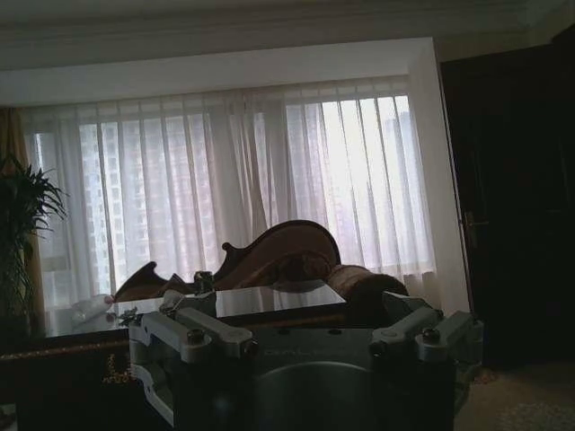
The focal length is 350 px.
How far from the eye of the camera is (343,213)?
320.6 centimetres

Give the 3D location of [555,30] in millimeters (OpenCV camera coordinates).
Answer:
(1734, -1197, 2229)

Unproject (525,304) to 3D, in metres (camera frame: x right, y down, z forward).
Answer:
(1.489, 0.538, 2.148)

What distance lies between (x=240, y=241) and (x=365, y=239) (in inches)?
44.34

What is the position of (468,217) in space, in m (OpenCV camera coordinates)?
(1.167, -0.001, 2.210)

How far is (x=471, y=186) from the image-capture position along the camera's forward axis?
2.21 meters

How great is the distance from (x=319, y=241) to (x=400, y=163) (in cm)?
130.6

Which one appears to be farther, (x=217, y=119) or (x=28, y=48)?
(x=217, y=119)

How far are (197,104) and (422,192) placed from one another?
7.267ft

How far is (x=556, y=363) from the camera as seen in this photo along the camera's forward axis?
6.909 ft

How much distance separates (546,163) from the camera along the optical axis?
2.15 meters

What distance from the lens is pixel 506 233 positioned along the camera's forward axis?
85.56 inches

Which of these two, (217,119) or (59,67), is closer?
(59,67)

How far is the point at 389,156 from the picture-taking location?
10.657ft

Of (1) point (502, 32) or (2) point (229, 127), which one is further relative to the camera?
(2) point (229, 127)

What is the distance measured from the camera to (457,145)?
222.6 cm

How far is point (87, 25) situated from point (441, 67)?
89.43 inches

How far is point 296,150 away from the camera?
10.546 ft

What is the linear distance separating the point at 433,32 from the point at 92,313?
2576 mm

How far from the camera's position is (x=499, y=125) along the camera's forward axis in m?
2.19

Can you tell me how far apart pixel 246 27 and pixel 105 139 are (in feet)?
5.42
